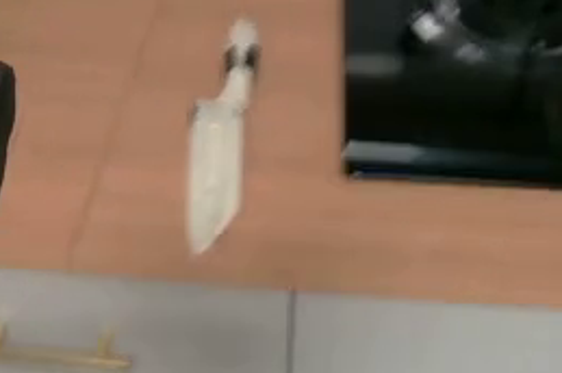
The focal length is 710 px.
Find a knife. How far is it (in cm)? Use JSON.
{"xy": [220, 137], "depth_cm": 56.4}
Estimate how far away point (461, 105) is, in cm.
59.7
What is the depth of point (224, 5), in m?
0.73
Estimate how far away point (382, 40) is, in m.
0.67
